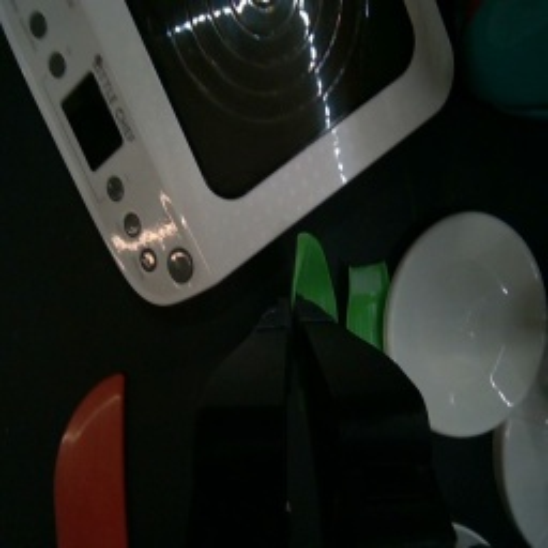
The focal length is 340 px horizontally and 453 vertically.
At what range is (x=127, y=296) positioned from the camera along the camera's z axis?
210mm

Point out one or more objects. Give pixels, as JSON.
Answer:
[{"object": "scale", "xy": [236, 108]}, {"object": "green corn shuck", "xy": [315, 275]}]
